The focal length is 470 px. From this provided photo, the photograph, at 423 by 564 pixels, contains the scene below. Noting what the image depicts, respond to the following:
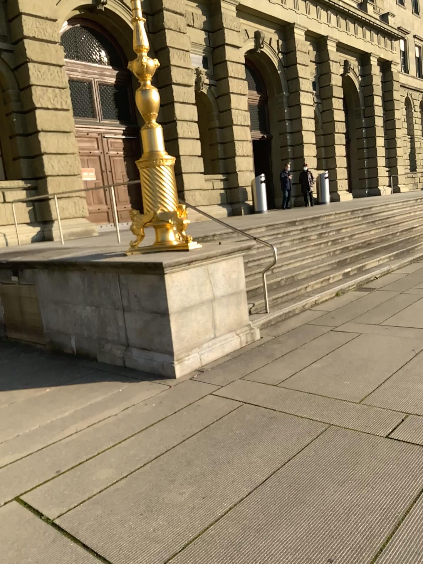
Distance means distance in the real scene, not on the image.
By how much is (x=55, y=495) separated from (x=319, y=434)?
5.41 ft

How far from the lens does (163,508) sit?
2.47 metres

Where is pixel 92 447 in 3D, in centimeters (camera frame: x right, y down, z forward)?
(-81, 117, 323)

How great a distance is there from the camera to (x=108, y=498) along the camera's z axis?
2621 millimetres

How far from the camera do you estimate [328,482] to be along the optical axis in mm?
2529

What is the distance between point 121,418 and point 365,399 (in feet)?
6.08

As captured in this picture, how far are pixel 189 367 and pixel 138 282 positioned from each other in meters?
1.01

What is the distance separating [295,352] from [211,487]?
2332 mm

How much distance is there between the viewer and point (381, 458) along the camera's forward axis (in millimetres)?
2701

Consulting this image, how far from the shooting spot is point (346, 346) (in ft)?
15.4

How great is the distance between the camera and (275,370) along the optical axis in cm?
435

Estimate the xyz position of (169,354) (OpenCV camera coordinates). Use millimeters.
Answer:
(-400, 772, 4625)

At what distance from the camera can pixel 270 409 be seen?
352cm

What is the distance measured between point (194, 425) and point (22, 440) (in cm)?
125

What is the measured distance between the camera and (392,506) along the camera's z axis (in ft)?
7.44

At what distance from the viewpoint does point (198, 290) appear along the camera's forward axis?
4910mm

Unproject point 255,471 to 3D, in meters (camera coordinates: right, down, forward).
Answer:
(0.26, 1.12, 2.71)
